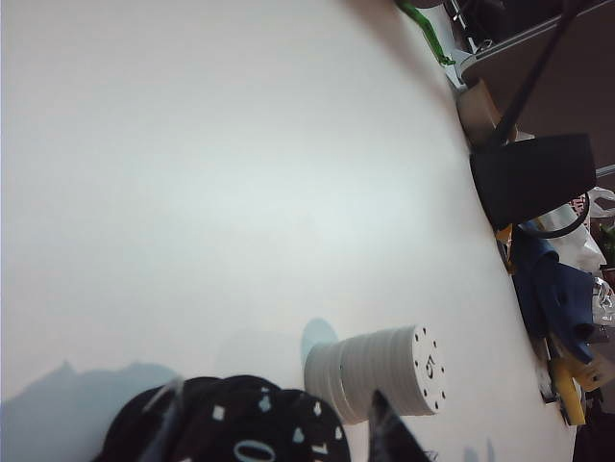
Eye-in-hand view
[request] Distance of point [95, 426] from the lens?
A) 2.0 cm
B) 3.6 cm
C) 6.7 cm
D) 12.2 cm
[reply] D
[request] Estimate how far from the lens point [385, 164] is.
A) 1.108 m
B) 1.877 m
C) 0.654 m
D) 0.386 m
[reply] D
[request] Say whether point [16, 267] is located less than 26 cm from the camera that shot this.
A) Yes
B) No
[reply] A
